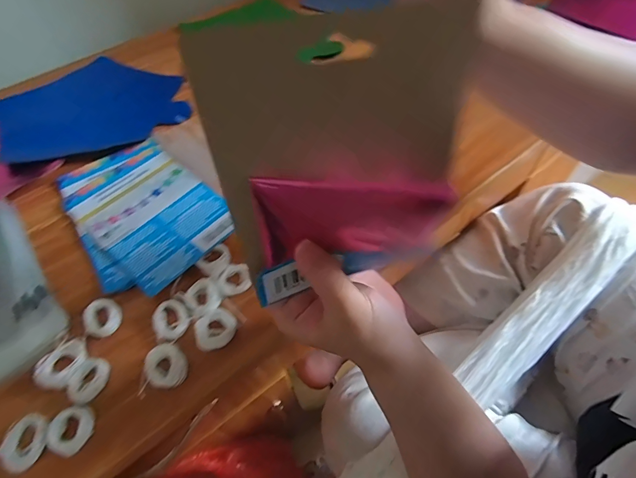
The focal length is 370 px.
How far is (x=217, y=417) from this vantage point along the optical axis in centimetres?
41.9

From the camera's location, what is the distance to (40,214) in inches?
15.39

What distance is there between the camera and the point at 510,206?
0.574 meters

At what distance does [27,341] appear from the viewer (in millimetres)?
305

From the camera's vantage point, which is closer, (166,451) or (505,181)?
(166,451)

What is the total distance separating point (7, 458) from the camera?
260 millimetres

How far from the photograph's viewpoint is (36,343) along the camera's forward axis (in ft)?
0.999

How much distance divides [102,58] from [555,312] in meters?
0.723

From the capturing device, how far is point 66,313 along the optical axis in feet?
1.054

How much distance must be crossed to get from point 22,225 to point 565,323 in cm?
60.6

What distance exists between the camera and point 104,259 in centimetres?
35.2

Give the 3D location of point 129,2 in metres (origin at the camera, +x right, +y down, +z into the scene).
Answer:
(-0.357, -0.447, 0.700)

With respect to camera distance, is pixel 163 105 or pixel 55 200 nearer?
pixel 55 200

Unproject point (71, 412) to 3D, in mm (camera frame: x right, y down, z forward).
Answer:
(-181, 127, 272)

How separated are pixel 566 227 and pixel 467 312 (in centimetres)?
17.3

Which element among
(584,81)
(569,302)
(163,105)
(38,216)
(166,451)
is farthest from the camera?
(163,105)

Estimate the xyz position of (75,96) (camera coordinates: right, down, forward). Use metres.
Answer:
(-0.335, -0.197, 0.512)

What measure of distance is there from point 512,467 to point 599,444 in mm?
128

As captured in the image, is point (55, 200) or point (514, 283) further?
point (514, 283)

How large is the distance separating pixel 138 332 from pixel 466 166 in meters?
0.400

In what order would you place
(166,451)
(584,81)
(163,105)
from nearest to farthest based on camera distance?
(584,81) → (166,451) → (163,105)

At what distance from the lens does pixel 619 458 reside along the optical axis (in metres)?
0.272

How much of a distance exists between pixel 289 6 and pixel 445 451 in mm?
672
